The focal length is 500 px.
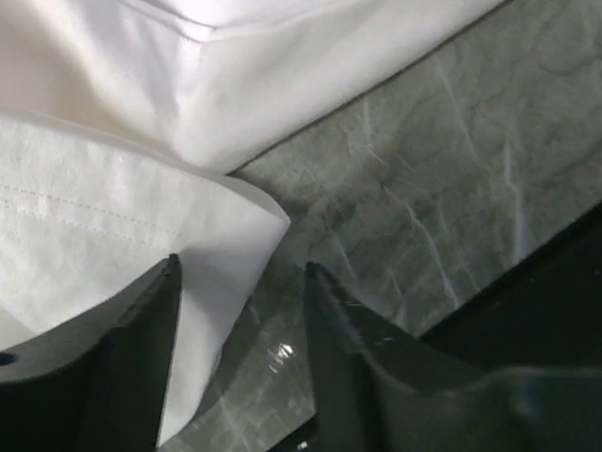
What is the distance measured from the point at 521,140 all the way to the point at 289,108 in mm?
63

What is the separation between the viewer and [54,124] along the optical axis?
126 millimetres

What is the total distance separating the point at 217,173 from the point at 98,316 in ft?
0.210

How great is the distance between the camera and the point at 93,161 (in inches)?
5.08

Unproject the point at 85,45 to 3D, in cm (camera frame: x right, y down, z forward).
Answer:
(-6.3, -5.3, 14.0)

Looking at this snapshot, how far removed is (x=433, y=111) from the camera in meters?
0.139

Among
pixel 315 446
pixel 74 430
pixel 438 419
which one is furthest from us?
pixel 315 446

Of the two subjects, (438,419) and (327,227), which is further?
(327,227)

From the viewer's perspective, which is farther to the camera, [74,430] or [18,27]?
[18,27]

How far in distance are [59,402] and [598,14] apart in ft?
0.469

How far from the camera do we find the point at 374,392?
6.3 centimetres

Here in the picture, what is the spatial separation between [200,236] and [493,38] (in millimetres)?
95

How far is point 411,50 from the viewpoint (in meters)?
0.134

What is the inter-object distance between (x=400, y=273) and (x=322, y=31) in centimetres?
7.3

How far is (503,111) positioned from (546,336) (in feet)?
0.209

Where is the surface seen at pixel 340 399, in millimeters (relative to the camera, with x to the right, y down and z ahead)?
(7, 30, 88)

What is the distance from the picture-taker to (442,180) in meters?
0.142

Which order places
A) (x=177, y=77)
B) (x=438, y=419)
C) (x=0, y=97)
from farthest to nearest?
(x=177, y=77) > (x=0, y=97) > (x=438, y=419)

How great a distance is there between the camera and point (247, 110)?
14.6cm

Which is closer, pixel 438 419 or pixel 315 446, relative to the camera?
pixel 438 419

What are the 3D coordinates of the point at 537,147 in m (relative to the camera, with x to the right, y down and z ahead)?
(0.062, -0.021, 0.136)

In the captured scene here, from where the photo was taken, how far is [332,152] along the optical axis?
0.147 meters

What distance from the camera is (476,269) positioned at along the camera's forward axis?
14.6cm
